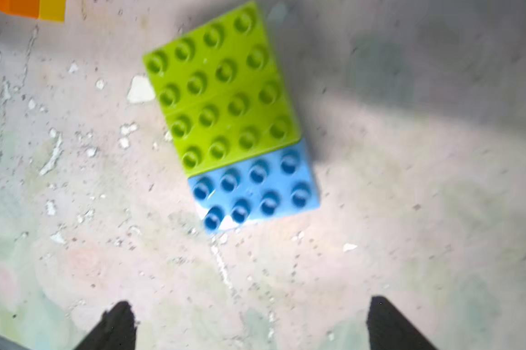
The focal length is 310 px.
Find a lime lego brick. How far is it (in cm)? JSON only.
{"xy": [213, 73], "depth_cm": 14.8}
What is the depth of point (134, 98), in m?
0.211
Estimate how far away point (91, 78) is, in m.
0.218
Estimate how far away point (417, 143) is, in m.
0.168
